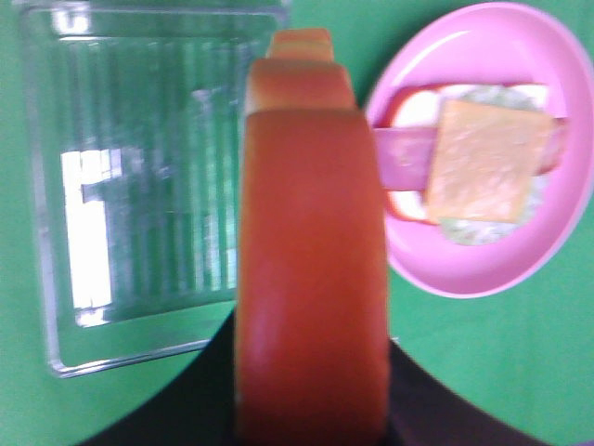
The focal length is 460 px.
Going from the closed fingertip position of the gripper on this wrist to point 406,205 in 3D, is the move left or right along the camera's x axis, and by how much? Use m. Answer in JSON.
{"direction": "right", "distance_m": 0.078}

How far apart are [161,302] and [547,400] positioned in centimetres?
37.1

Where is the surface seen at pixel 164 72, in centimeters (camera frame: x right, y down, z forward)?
(-8.0, -7.9, 28.1)

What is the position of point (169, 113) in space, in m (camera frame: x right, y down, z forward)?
(-0.078, -0.055, 0.286)

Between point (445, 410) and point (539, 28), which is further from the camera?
point (539, 28)

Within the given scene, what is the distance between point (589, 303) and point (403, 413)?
453mm

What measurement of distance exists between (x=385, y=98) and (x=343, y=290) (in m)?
0.267

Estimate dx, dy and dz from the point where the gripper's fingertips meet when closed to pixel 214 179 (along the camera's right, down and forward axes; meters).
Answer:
(-0.053, -0.047, 0.180)

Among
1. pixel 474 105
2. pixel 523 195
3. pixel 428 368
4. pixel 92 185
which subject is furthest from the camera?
pixel 428 368

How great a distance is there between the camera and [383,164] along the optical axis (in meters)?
0.314

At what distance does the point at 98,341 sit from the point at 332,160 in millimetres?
281

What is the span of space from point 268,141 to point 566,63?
364mm

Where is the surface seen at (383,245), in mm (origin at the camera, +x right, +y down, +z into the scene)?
(12, 6, 63)

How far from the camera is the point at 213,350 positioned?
8.7 centimetres

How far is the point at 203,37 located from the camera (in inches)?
11.17

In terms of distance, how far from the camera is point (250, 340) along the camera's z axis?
0.060m

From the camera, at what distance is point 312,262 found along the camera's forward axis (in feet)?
0.198

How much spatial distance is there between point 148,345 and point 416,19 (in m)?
0.290

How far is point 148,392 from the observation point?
310 millimetres

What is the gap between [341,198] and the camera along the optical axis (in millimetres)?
62

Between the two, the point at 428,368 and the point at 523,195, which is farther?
the point at 428,368

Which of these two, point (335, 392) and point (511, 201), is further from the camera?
point (511, 201)

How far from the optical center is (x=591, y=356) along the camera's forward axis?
446mm

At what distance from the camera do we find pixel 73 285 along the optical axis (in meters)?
0.284

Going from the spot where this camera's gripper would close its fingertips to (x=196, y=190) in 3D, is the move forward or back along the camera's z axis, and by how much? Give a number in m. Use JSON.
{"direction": "forward", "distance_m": 0.178}

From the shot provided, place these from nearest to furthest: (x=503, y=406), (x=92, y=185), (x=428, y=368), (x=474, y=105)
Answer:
(x=92, y=185), (x=474, y=105), (x=428, y=368), (x=503, y=406)

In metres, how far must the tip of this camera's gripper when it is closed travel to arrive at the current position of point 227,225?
0.194
